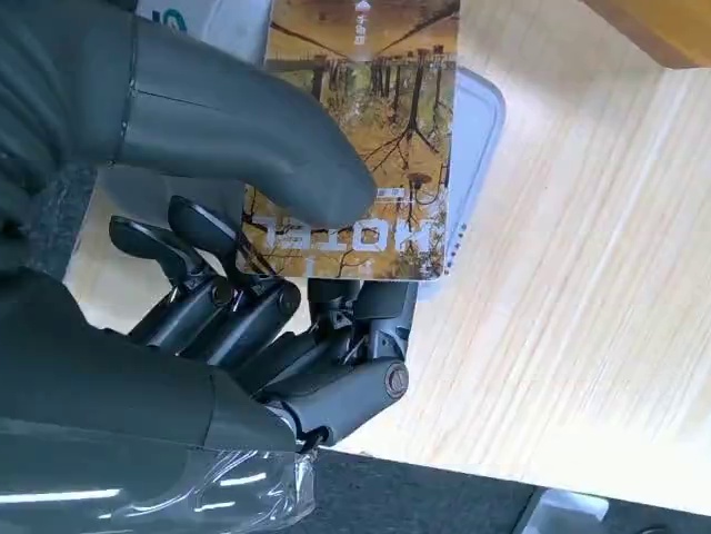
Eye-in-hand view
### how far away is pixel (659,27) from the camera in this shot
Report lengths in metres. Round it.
0.19 metres.

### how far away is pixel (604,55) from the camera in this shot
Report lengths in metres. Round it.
0.20 metres.

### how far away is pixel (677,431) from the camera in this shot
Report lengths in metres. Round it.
0.29 metres.

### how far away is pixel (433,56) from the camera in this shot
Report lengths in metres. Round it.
0.12 metres.

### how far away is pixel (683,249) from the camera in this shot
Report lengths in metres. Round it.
0.25 metres.

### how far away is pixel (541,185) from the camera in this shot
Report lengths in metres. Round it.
0.21 metres.

